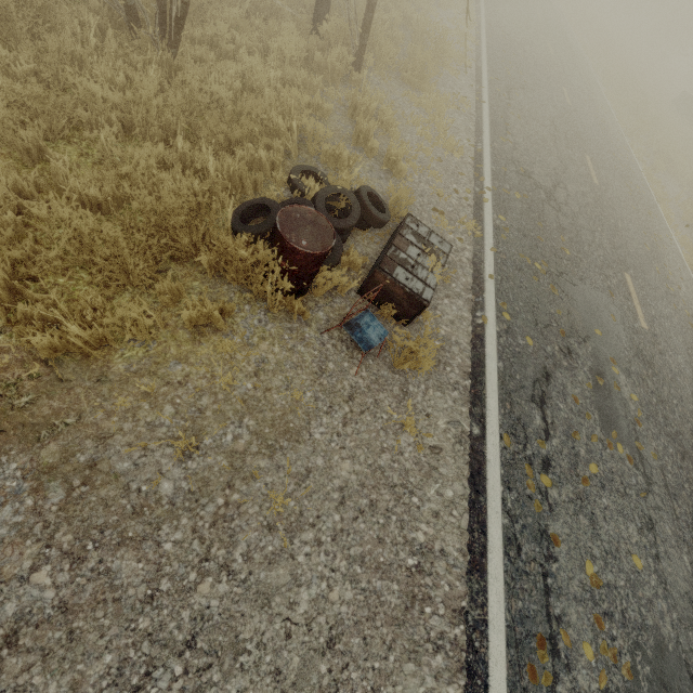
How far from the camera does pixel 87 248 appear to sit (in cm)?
309

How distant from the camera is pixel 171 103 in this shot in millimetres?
4148

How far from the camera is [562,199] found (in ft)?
25.8

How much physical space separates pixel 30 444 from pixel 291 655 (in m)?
2.43

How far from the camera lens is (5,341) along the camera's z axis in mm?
2785

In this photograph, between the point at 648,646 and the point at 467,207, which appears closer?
the point at 648,646

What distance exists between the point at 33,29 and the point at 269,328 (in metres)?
4.44

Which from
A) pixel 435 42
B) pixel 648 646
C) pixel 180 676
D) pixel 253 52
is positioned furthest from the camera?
pixel 435 42

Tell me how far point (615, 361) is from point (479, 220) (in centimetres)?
324

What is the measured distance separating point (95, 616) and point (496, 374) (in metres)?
4.42

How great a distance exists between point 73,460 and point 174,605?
1262mm

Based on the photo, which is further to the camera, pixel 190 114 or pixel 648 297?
pixel 648 297

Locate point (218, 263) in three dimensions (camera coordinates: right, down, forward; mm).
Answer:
(-1340, -865, 3619)

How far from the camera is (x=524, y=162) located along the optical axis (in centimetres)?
804

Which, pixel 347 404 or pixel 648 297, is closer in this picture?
pixel 347 404

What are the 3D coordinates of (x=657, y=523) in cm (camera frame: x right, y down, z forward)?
(388, 221, 432)

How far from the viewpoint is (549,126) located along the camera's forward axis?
9.99 m

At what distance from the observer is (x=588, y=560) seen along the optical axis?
366cm

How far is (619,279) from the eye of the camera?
715cm

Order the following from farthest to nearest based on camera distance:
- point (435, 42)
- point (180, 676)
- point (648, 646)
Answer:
point (435, 42), point (648, 646), point (180, 676)

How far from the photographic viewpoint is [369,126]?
5570 mm

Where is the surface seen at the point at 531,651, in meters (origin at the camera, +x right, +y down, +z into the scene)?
(1.62, 2.67, 3.04)

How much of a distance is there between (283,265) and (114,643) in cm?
299
